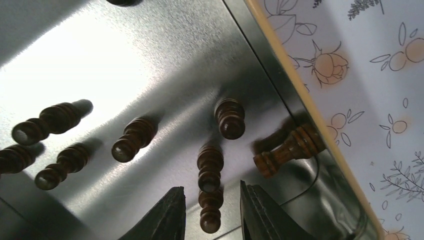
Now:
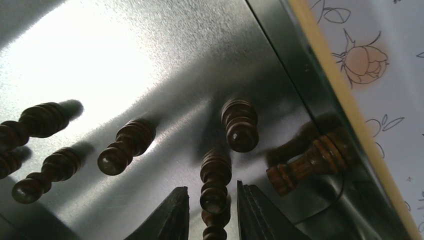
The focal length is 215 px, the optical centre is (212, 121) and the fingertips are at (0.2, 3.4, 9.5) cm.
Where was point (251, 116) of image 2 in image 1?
[239, 111]
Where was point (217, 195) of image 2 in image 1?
[212, 177]
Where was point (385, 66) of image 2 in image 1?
[346, 70]
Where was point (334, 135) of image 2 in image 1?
[307, 125]
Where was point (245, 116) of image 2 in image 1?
[234, 110]
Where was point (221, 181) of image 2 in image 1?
[215, 166]
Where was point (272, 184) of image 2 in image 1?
[258, 168]
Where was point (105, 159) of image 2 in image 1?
[117, 148]
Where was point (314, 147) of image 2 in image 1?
[291, 136]
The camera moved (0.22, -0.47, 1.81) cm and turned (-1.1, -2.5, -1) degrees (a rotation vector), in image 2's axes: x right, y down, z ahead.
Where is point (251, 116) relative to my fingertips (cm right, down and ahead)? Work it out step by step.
Same point in image 1: (239, 111)
Lens distortion: small
Corrected for the turn = (239, 111) rotated by (1.1, 2.5, 1) degrees = (249, 107)
Disparity in y = 107 - 116 = -9 px, too small to triangulate
Depth ≈ 8.8 cm
Right of the camera = (x - centre x) × depth / focal length = (251 - 212) × 8.8 / 215 = 1.6 cm
Down from the camera = (y - centre y) × depth / focal length = (116 - 121) × 8.8 / 215 = -0.2 cm
From the fingertips = (right, down, depth) - fingertips = (1.6, -0.2, 8.8) - (0.2, 3.4, 9.5) = (1.4, -3.6, -0.7) cm
If I closed now, would that point be between the fingertips? no
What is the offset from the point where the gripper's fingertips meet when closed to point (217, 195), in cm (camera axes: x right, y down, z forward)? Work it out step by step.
Same point in image 1: (212, 177)
Lens distortion: small
Corrected for the turn = (212, 177) rotated by (1.1, 2.5, 1) degrees = (220, 173)
Disparity in y = 173 - 195 = -22 px
Pixels from centre = 173 - 121 = 52 px
Depth = (focal length × move down - pixels from centre × move ahead) / disparity = (215 × (-0.47) - 52 × 1.81) / (-22) = (-101.05 - 94.12) / (-22) = -195.17 / (-22) = 8.9 cm
Right of the camera = (x - centre x) × depth / focal length = (217 - 212) × 8.9 / 215 = 0.2 cm
Down from the camera = (y - centre y) × depth / focal length = (195 - 121) × 8.9 / 215 = 3.1 cm
From the fingertips = (right, down, depth) - fingertips = (0.2, 3.1, 8.9) - (0.2, 3.4, 9.5) = (0.0, -0.3, -0.6) cm
If I closed now, would that point be between the fingertips? yes
